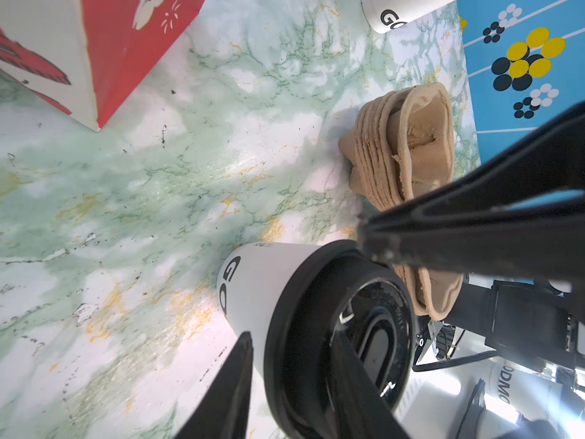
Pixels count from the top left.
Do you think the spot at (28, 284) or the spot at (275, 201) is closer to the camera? spot at (28, 284)
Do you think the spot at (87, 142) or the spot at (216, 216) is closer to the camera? spot at (87, 142)
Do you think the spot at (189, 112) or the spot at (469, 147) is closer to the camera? spot at (189, 112)
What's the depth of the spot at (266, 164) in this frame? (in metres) 0.214
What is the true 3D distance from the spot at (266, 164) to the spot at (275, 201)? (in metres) 0.031
